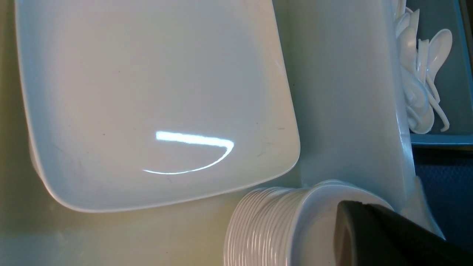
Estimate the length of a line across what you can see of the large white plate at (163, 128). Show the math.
True size ≈ 22.2 cm
Opposite edges: (25, 110), (287, 81)
Size in pixels = √((287 − 25)² + (110 − 81)²) = 264 px
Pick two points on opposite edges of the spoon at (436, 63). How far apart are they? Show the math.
True size ≈ 9.0 cm
Opposite edges: (430, 90), (444, 29)
Size in pixels = √((444 − 430)² + (90 − 29)²) = 63 px
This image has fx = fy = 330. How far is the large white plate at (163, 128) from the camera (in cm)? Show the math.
Depth = focal length × true size ÷ size in pixels = 330 × 22.2 ÷ 264 = 27.8 cm
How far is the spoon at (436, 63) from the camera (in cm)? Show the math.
Depth = focal length × true size ÷ size in pixels = 330 × 9.0 ÷ 63 = 47.1 cm
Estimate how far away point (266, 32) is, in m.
0.332
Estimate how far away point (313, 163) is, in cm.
43.2
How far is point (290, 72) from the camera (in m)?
0.464
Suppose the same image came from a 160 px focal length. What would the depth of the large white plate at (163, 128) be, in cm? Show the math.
Depth = focal length × true size ÷ size in pixels = 160 × 22.2 ÷ 264 = 13.5 cm
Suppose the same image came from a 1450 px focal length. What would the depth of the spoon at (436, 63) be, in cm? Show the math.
Depth = focal length × true size ÷ size in pixels = 1450 × 9.0 ÷ 63 = 207.1 cm
